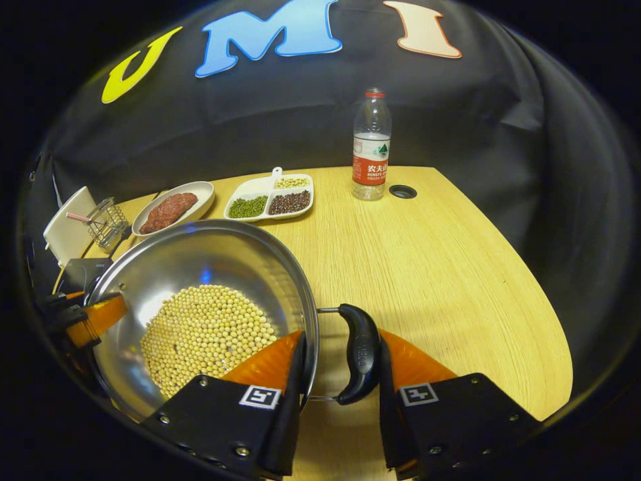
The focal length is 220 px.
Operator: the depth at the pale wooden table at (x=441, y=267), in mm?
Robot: 229 mm
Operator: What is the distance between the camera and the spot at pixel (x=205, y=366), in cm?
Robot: 14.6 cm
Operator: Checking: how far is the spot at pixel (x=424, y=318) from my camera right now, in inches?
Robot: 7.1 in
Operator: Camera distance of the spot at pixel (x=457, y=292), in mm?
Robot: 197 mm
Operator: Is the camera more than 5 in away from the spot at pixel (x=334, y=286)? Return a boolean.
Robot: true
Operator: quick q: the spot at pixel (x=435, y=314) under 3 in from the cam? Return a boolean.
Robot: false
